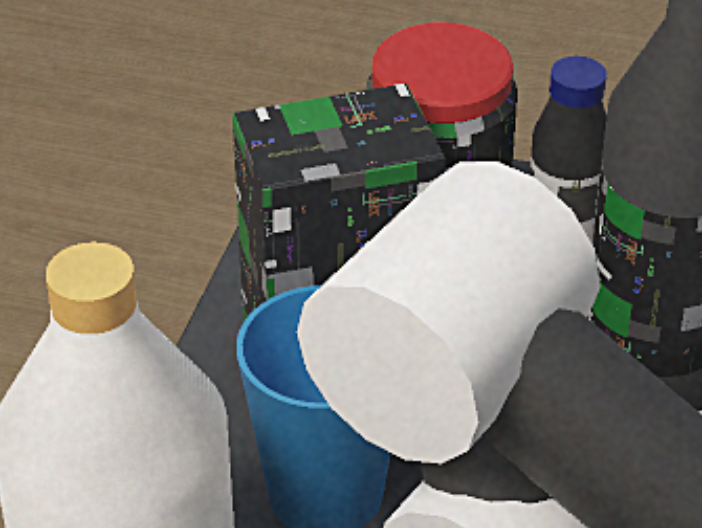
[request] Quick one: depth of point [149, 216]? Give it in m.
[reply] ~2.45 meters
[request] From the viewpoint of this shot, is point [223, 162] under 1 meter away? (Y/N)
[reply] N
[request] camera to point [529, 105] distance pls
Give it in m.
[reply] ~2.62 meters
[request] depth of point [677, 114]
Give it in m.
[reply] ~0.90 meters
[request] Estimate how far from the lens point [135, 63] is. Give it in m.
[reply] ~2.69 meters
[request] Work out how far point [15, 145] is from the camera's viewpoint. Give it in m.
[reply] ~2.56 meters
